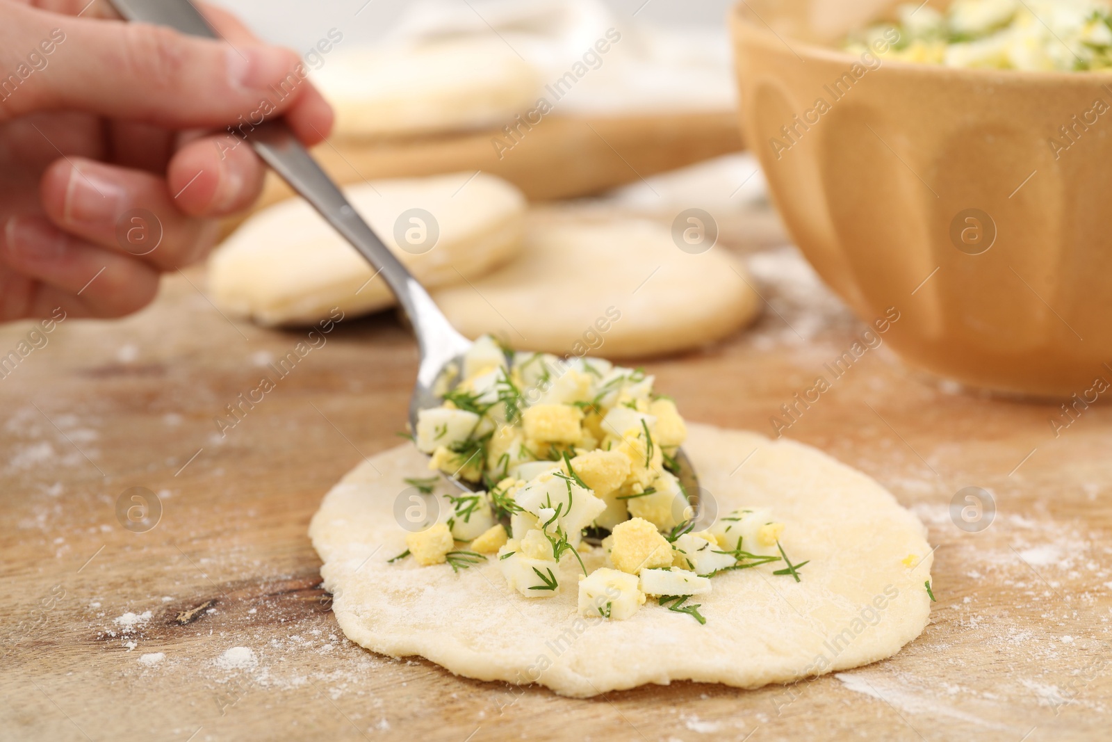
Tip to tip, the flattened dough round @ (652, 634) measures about 122 mm.
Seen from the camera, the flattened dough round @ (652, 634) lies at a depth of 303 mm.
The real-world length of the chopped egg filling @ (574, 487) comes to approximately 88 mm.
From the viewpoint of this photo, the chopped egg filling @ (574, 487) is 317 mm away.
